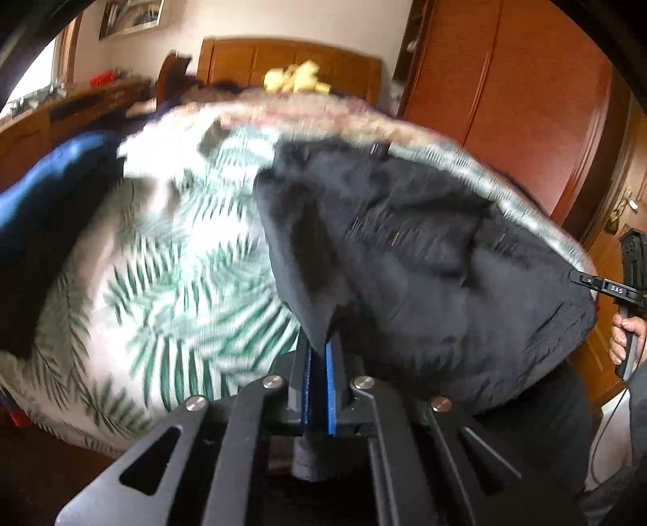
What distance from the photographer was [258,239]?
0.24 meters

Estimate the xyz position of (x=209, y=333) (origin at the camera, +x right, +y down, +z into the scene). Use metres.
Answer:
(-0.078, 0.045, 0.156)

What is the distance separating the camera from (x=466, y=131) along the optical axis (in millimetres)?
1030

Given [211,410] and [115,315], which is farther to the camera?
[115,315]

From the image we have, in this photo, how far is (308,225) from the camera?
0.23m

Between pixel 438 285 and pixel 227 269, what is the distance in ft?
0.62

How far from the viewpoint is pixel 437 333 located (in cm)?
17.4

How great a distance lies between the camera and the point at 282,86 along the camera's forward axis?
133.5 centimetres

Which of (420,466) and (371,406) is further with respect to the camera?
(371,406)

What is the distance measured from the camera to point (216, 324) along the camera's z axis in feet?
0.53

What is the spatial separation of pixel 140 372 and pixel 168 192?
0.24 metres

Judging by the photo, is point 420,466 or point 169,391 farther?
point 169,391

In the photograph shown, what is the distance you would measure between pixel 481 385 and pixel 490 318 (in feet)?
0.24

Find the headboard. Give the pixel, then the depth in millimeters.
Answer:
(291, 61), 1362 millimeters

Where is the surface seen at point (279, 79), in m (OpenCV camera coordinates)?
(-0.284, -1.286, 1.308)

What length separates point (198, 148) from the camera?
414 mm

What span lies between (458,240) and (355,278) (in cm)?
16.0

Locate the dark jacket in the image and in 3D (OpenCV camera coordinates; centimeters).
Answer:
(425, 263), at (10.1, -0.5, 22.7)

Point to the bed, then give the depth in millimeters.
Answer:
(121, 308), 149 millimeters

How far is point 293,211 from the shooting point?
0.798 feet
